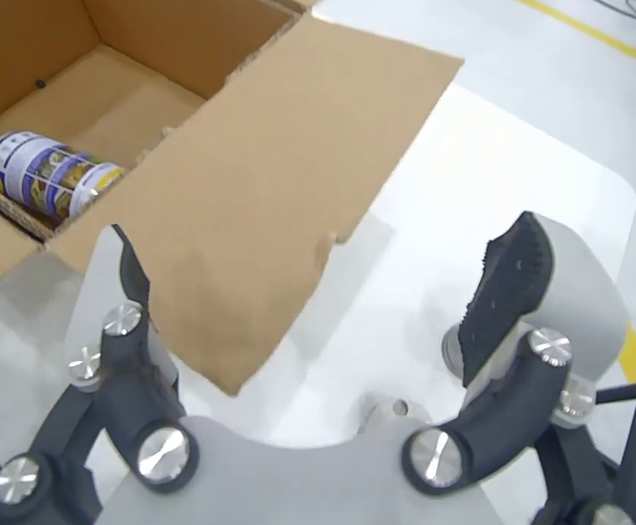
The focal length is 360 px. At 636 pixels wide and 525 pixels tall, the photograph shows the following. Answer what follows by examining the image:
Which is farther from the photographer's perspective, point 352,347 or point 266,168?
point 352,347

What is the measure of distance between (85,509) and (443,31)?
1948 millimetres

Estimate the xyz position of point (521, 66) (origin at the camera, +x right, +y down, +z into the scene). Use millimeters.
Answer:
(921, -879, 1480)

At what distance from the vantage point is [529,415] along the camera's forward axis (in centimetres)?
7.1

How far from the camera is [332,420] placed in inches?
12.02

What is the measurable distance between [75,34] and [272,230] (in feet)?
1.42

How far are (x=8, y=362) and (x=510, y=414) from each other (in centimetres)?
37.3

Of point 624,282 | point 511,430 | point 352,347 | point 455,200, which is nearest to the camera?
point 511,430

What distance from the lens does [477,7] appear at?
1636 millimetres

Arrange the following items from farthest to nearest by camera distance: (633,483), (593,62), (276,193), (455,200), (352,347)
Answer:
(593,62)
(633,483)
(455,200)
(352,347)
(276,193)

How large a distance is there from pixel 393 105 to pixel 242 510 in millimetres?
193

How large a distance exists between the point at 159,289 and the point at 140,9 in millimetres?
343

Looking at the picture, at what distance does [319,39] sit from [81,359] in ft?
0.76

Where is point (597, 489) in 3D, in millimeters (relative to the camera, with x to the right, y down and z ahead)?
(53, 44, 71)

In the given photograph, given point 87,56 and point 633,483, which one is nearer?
point 87,56

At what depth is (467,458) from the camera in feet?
0.21

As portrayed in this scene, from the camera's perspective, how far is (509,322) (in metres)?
0.09

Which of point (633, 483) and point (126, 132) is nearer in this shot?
point (126, 132)

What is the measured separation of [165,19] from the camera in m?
0.32

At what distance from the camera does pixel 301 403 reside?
12.12 inches

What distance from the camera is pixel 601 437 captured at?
93.2cm

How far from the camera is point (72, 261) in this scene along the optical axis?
16.4 cm

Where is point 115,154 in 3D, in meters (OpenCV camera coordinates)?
(-0.214, -0.112, 0.363)
